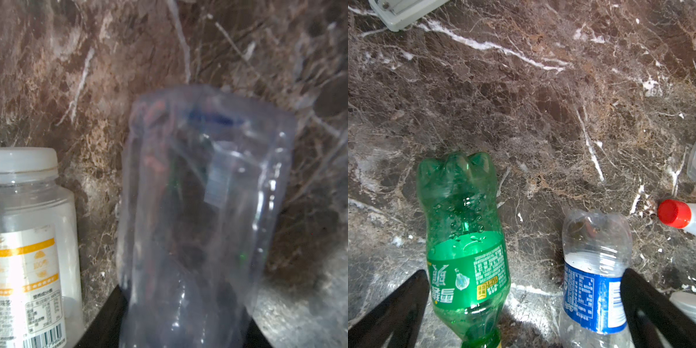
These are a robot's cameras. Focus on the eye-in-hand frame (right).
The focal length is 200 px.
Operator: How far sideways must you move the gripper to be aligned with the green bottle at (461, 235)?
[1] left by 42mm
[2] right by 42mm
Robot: [1] left by 42mm
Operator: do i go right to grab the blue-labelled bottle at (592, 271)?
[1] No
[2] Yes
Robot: [2] Yes
